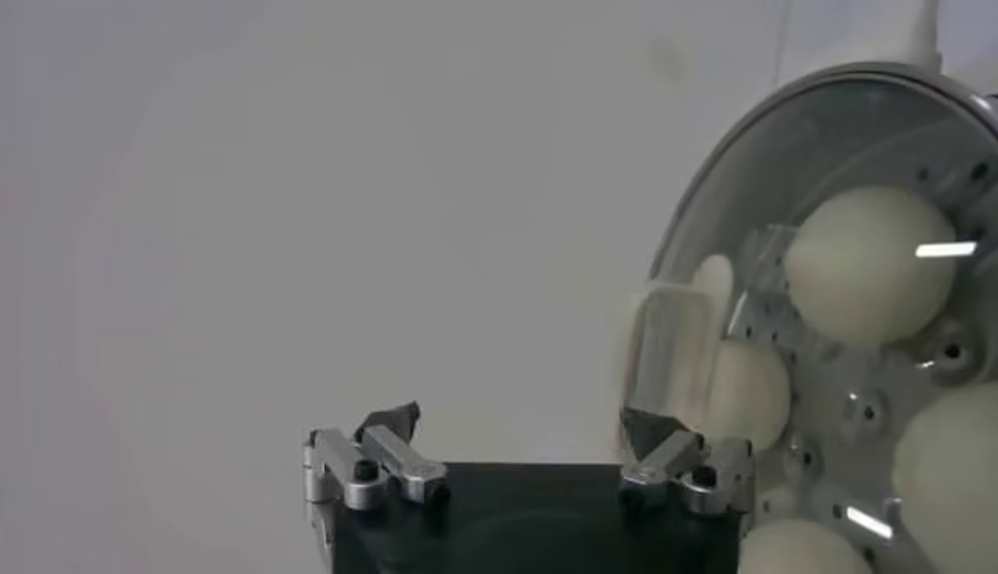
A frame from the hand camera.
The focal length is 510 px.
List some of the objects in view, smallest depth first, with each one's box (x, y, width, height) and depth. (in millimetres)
white egg: [784, 187, 170, 161], 240 mm
glass lid: [627, 64, 371, 510], 252 mm
white egg: [702, 340, 89, 111], 307 mm

